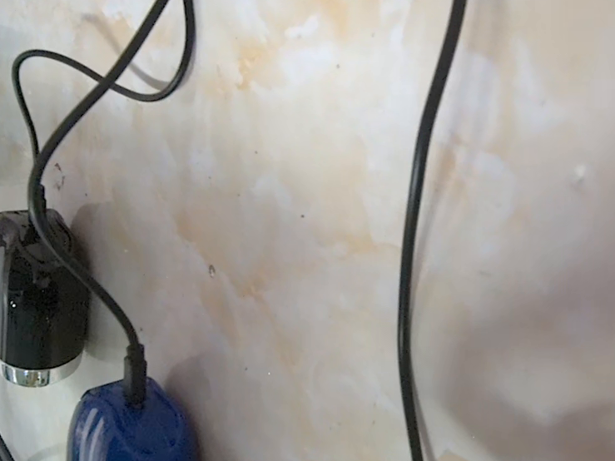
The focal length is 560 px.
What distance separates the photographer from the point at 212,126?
0.179 m

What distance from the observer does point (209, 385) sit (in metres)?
0.200

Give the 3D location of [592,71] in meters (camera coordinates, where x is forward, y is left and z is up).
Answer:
(0.083, -0.046, 0.024)

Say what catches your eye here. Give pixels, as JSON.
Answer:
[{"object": "cable", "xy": [409, 246]}]

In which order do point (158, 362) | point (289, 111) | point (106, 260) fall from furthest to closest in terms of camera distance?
point (106, 260), point (158, 362), point (289, 111)

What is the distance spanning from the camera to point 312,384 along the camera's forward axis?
153mm

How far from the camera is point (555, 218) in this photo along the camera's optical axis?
0.298 feet

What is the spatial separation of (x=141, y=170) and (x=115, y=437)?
0.289 ft

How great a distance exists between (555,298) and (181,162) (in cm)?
13.8

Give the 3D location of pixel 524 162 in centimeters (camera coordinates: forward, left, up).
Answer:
(9.5, -3.9, 1.1)

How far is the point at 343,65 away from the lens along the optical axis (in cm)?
13.0

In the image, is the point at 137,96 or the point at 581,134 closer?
the point at 581,134

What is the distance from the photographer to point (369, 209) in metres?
0.128

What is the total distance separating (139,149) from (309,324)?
0.348 ft

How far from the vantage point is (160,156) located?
210mm

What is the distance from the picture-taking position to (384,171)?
0.123 m

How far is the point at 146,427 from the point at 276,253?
0.268 ft

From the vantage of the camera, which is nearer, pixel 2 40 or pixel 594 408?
pixel 594 408
